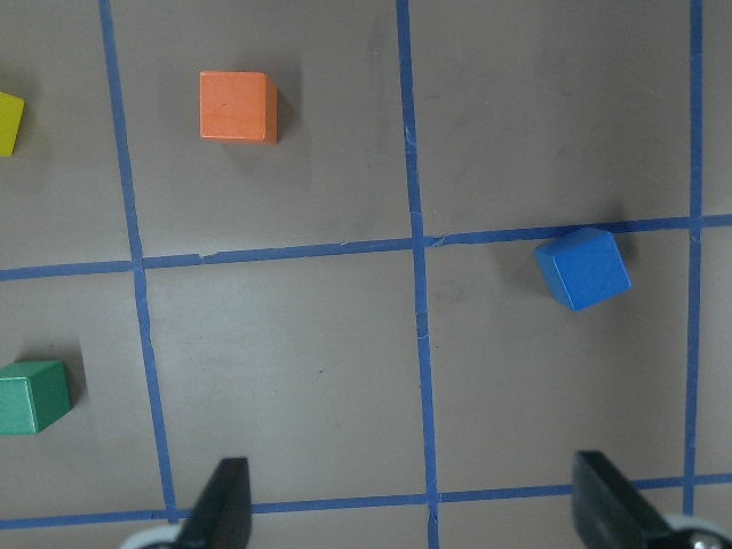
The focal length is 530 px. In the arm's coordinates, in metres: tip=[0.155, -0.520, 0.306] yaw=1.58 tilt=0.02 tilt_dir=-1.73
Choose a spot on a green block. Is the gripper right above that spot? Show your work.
Green block: at (34, 389)
Spot straight below the gripper: (391, 309)
Gap right in the image ≈ -0.297 m
Gap up in the image ≈ -0.057 m
Image right, in the arm's axes = (cos(yaw), sin(yaw)) = (cos(1.58), sin(1.58)) = (-0.009, 1.000)
Image up, in the arm's axes = (-sin(yaw), cos(yaw)) = (-1.000, -0.009)
Move = gap right × image right + gap up × image up = -0.297 × (-0.009, 1.000) + (-0.057) × (-1.000, -0.009) = (0.060, -0.296) m
Target = tip + move = (0.155, -0.520) + (0.060, -0.296) = (0.215, -0.816) m
Distance to move = √(0.060² + (-0.296)²) = 0.302 m
Lined up (within 0.02 m)? 0.302 ≥ 0.02, so no
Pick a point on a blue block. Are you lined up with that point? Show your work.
Blue block: at (583, 269)
Spot straight below the gripper: (391, 309)
Gap right in the image ≈ 0.148 m
Gap up in the image ≈ 0.038 m
Image right, in the arm's axes = (cos(yaw), sin(yaw)) = (cos(1.58), sin(1.58)) = (-0.009, 1.000)
Image up, in the arm's axes = (-sin(yaw), cos(yaw)) = (-1.000, -0.009)
Move = gap right × image right + gap up × image up = 0.148 × (-0.009, 1.000) + 0.038 × (-1.000, -0.009) = (-0.039, 0.148) m
Target = tip + move = (0.155, -0.520) + (-0.039, 0.148) = (0.116, -0.372) m
Distance to move = √((-0.039)² + 0.148²) = 0.153 m
Lined up (within 0.02 m)? 0.153 ≥ 0.02, so no
